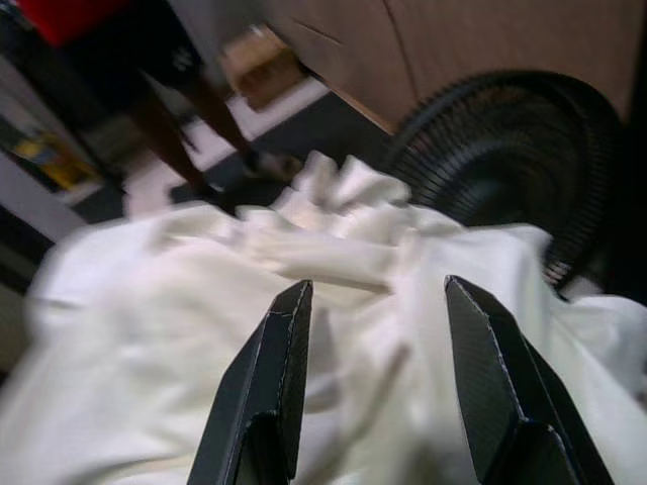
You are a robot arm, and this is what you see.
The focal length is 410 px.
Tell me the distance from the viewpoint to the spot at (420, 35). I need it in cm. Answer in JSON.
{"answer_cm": 89.8}
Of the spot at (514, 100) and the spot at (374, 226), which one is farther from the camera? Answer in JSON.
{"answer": "spot at (514, 100)"}
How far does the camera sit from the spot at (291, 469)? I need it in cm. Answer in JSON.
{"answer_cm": 8.4}
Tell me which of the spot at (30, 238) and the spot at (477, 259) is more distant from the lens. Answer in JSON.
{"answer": "spot at (30, 238)"}
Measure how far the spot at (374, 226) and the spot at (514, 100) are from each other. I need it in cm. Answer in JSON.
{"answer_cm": 37.2}
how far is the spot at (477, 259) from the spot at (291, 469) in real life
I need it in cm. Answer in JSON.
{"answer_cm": 9.6}
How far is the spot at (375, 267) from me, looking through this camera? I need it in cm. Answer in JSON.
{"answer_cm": 14.6}
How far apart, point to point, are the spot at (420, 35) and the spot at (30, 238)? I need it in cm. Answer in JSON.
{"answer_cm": 100.1}
